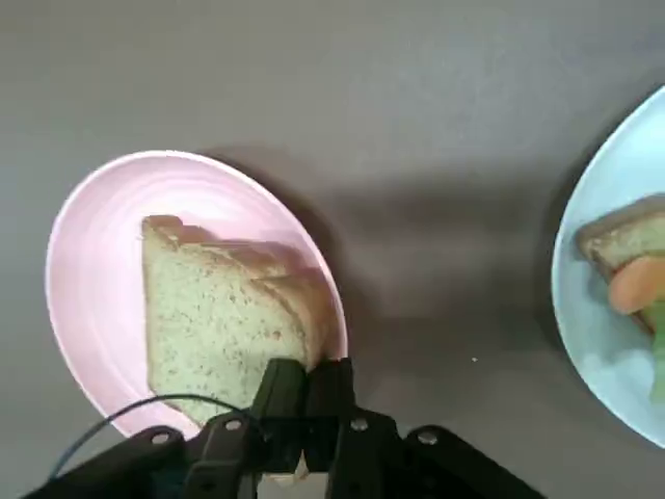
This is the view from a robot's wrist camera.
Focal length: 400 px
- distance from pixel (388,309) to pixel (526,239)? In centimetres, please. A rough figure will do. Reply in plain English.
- Going straight from pixel (388,309) to pixel (526,239) covers 8cm.
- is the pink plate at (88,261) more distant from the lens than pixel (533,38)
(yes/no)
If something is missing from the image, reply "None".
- Yes.
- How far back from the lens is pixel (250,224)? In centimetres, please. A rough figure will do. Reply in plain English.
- The distance between the camera and pixel (250,224) comes out to 23cm.
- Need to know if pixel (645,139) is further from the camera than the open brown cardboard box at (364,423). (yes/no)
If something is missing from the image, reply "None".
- None
